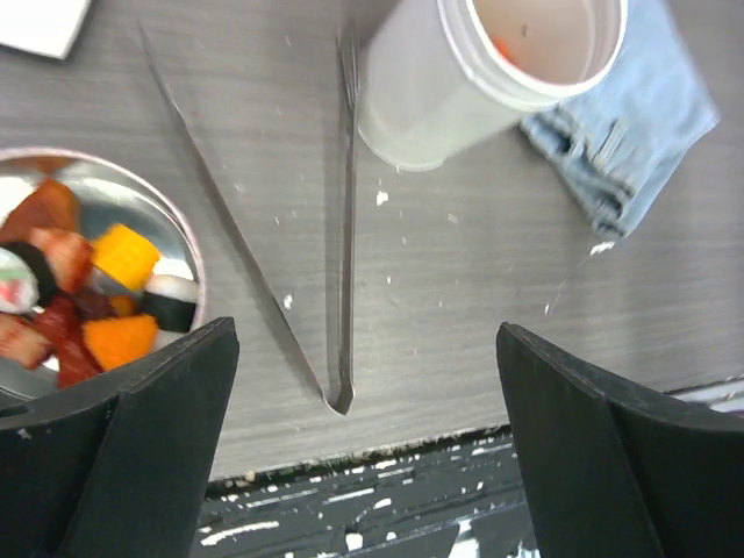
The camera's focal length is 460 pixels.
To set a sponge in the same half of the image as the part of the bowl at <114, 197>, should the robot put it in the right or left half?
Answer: Left
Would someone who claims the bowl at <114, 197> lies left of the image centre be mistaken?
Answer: No
